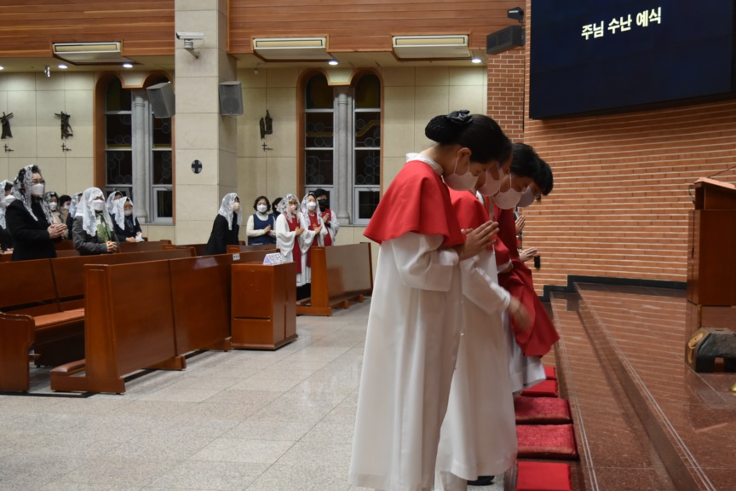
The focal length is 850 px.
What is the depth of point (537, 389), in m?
5.063
